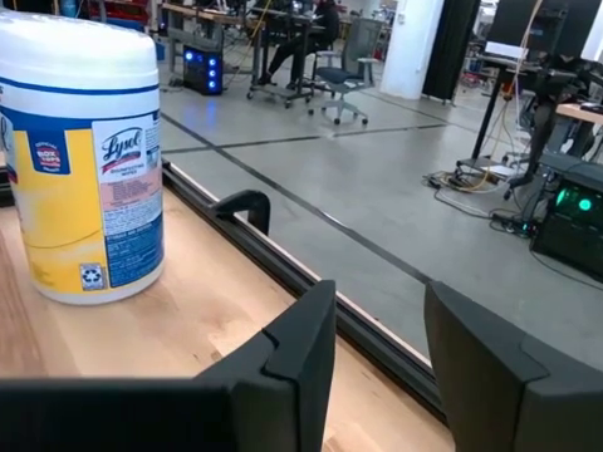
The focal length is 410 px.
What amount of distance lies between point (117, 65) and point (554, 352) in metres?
0.31

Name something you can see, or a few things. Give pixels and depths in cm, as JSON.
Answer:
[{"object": "tub", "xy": [74, 162], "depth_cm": 29.8}]

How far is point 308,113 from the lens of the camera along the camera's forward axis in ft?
15.05

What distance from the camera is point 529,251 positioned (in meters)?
2.38

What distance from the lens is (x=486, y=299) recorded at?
1897mm

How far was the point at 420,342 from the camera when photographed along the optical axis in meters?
1.58

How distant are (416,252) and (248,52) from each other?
4.51 m

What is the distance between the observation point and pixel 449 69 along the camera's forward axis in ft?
18.86

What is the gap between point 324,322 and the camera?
8.2cm

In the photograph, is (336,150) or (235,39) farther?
(235,39)

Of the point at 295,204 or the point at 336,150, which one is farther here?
the point at 336,150

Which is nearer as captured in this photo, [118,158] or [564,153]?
[118,158]

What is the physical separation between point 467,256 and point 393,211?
59.4cm

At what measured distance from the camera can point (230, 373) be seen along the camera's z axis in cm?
6.2

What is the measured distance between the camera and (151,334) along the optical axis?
13.35 inches

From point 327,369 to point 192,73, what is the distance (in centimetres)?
508.4

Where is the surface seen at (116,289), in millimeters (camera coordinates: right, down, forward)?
(-154, 53, 358)

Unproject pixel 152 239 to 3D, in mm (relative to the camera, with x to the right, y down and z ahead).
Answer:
(-129, 12, 371)
